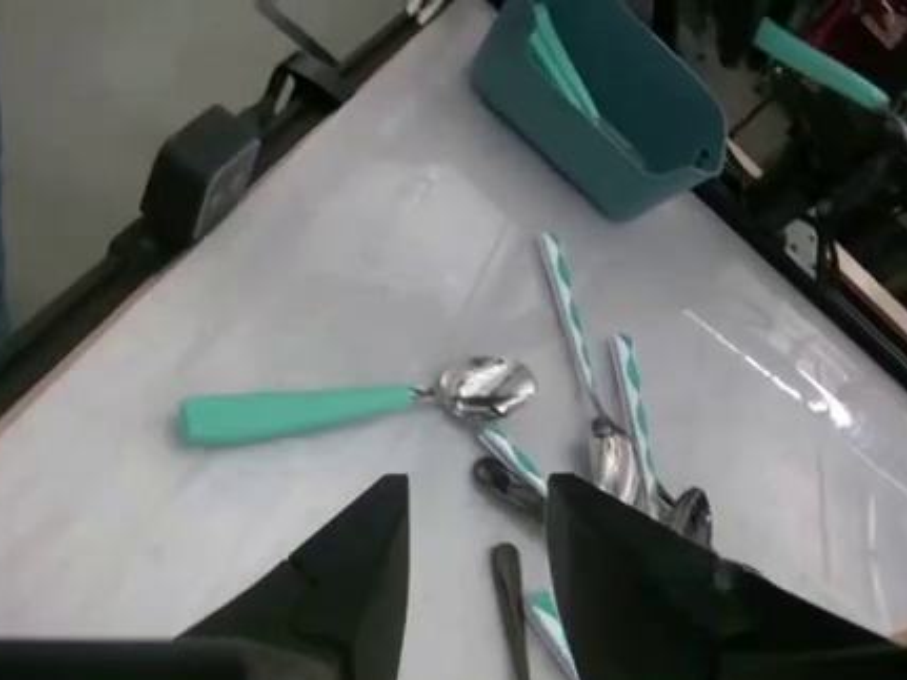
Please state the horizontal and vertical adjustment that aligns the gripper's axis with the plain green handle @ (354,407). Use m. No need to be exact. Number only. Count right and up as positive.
[-0.04, -0.06]

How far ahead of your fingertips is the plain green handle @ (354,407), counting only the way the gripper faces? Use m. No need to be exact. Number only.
0.19

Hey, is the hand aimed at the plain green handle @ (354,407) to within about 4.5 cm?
no

